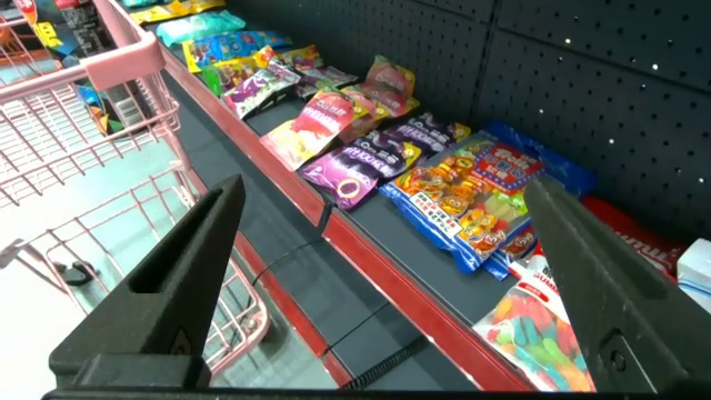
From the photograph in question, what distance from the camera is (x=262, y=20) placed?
1038 mm

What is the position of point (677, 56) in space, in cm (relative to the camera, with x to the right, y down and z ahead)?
(32.7, -14.9, 37.8)

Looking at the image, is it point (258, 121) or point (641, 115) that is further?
point (258, 121)

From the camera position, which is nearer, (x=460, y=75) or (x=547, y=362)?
(x=547, y=362)

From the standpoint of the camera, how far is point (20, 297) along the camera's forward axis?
102.4 centimetres

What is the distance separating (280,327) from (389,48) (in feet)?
2.204

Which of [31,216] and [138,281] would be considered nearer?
[138,281]

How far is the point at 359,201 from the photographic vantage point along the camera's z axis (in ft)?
1.637

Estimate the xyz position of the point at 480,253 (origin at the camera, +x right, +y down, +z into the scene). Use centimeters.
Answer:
(13.4, 5.7, 40.0)

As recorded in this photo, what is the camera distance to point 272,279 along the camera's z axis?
3.005 ft

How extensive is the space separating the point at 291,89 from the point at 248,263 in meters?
0.487

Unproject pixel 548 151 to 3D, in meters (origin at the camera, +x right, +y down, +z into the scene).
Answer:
(0.266, -0.069, 0.510)

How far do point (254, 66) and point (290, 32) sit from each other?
0.216 meters

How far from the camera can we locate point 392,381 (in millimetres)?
730

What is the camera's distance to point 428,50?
2.054 ft

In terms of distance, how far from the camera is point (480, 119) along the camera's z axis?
0.608m

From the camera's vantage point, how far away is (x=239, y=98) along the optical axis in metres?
0.692

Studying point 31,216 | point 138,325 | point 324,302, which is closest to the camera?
point 138,325

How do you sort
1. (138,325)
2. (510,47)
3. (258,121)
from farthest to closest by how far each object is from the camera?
(258,121), (510,47), (138,325)

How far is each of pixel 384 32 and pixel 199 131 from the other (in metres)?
0.873

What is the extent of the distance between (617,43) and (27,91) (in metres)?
0.598

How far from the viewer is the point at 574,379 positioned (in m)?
0.331

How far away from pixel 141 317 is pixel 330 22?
2.746 feet
